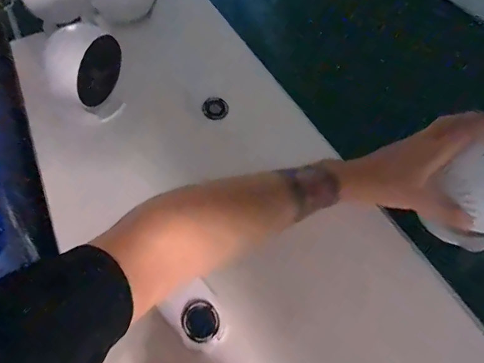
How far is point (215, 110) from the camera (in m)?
0.581
